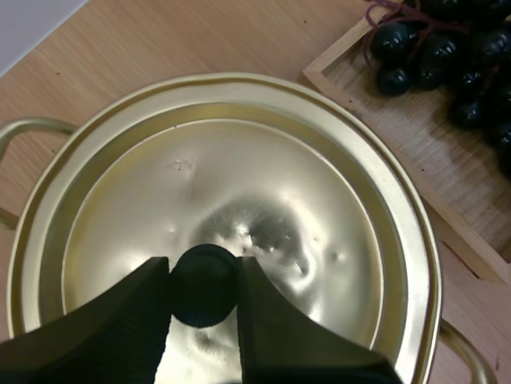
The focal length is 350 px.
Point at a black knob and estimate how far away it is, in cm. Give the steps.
Location: (204, 285)
Edge pixels: (203, 245), (203, 327)
Size in pixels = 327 - 245 = 82 px
True size ≈ 2.9 cm
Depth = focal length * true size / size in pixels = 350 * 2.9 / 82 = 12.4 cm
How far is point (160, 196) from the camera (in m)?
0.15
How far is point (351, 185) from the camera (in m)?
0.15
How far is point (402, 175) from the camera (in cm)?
14.1
